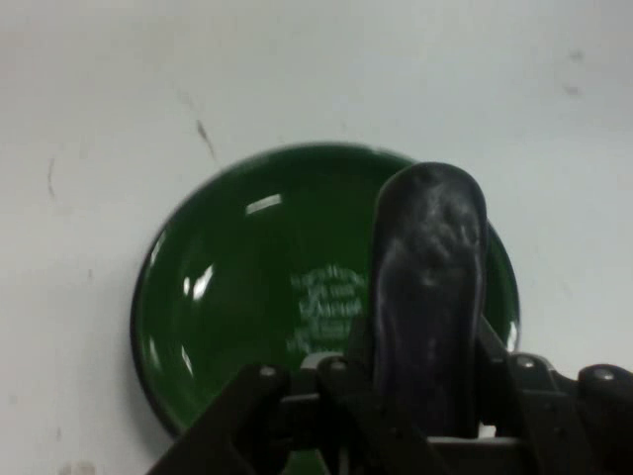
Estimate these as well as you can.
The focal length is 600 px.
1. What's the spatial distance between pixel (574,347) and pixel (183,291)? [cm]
23.5 centimeters
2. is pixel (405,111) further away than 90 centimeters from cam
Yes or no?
no
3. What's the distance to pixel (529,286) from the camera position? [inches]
14.8 inches
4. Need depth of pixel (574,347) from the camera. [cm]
35.3 centimeters
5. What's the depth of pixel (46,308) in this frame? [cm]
39.0 centimeters
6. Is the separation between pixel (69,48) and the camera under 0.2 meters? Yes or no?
no
